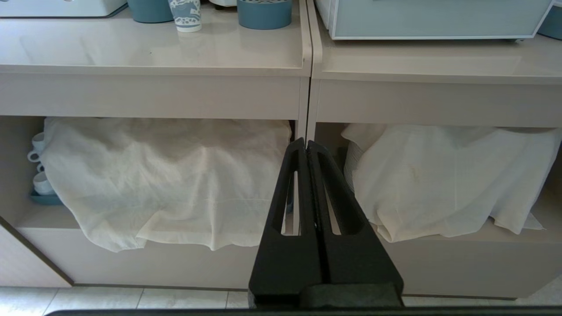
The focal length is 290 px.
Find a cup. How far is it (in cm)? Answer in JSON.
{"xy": [186, 15], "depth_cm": 55.8}
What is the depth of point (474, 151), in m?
0.688
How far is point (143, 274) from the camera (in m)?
0.982
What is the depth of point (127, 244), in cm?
81.0
